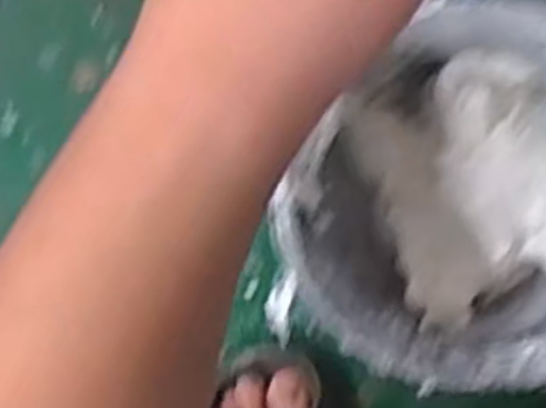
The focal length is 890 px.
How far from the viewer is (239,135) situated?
0.180 m

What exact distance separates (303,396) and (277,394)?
0.020 m

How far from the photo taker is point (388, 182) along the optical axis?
68.0 cm

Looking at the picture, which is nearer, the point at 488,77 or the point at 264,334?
the point at 488,77

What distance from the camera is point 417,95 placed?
686 millimetres

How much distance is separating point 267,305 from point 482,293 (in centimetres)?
17.1

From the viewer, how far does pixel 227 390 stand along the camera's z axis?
2.291ft

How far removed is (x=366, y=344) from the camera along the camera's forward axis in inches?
20.16

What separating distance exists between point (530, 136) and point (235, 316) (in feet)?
0.867

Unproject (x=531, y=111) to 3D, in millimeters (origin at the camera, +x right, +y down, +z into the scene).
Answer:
(183, -65, 643)

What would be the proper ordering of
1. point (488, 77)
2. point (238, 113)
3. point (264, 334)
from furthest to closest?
1. point (264, 334)
2. point (488, 77)
3. point (238, 113)

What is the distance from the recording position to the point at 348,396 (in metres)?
0.712

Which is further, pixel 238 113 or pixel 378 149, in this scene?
pixel 378 149

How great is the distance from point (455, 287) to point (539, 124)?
0.426ft

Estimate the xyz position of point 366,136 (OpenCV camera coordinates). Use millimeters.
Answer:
(71, -51, 689)

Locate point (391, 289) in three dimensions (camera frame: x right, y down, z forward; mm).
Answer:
(87, 63, 665)

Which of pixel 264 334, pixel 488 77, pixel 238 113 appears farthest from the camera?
pixel 264 334

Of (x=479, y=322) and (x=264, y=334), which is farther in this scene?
(x=264, y=334)

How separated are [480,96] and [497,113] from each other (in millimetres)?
19

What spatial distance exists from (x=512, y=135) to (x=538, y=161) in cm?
2.6

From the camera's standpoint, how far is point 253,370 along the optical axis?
699mm

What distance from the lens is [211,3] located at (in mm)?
188

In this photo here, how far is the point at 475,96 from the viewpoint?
631 mm
